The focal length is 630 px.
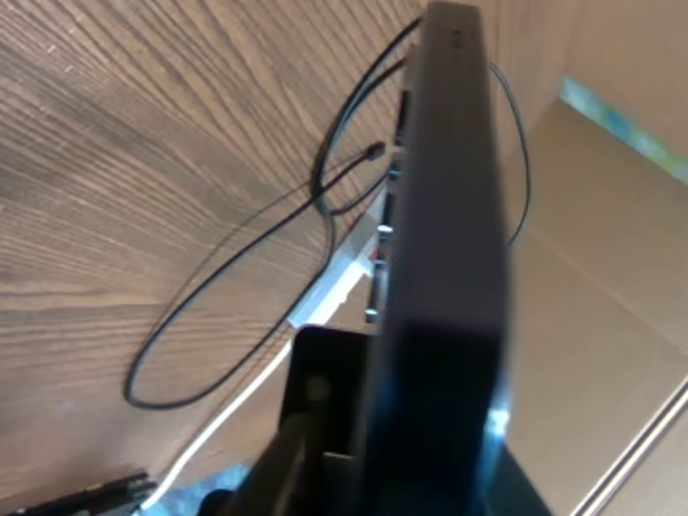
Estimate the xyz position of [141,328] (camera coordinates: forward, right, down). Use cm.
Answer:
(44.7, -14.1, 4.9)

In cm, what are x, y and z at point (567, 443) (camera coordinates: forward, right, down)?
(96.0, 34.3, 28.4)

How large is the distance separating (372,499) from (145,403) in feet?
1.72

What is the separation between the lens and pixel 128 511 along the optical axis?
62.1cm

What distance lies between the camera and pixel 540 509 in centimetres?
6.6

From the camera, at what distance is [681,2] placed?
0.64 meters

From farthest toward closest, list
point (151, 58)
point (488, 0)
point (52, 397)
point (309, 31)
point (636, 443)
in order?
point (636, 443) → point (488, 0) → point (52, 397) → point (309, 31) → point (151, 58)

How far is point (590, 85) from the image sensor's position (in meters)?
0.95

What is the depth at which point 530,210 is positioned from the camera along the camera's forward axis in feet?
3.35

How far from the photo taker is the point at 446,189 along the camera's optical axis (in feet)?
0.22

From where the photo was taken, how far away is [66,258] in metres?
0.33

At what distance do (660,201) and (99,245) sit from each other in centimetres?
90.2

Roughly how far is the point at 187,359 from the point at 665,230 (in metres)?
0.78

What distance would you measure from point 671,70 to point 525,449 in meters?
0.59

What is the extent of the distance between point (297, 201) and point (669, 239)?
2.358 feet

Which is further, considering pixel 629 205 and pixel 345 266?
pixel 629 205

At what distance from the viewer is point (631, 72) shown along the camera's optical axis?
83.2 centimetres

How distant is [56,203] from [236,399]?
47.5cm

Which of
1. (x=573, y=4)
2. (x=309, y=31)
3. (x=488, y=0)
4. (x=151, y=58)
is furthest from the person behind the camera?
(x=573, y=4)

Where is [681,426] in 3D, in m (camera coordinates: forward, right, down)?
(0.923, 0.503, 0.251)

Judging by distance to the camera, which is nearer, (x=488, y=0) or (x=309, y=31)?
(x=309, y=31)

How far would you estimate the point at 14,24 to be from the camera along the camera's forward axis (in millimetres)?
218
